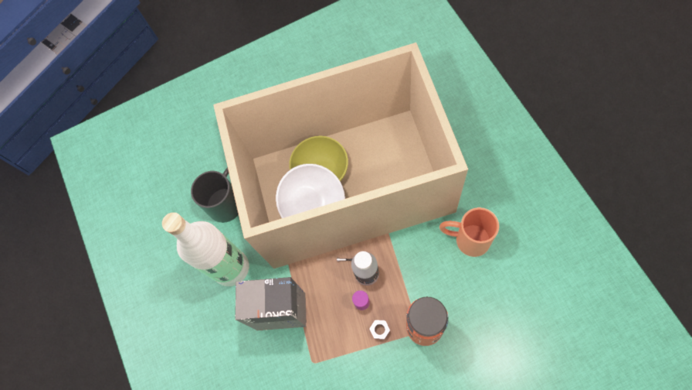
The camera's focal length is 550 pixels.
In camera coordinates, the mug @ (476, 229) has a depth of 1.085 m.
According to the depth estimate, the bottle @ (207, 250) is 0.912 m from the camera.
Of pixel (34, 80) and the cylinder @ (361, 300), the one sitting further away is pixel (34, 80).
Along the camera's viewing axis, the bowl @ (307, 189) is 1.087 m out.
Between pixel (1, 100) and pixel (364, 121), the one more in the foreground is pixel (364, 121).
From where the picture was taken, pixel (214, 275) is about 1.001 m away.
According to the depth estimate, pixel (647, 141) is 2.095 m from the camera.
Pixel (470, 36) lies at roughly 1.244 m from the camera.
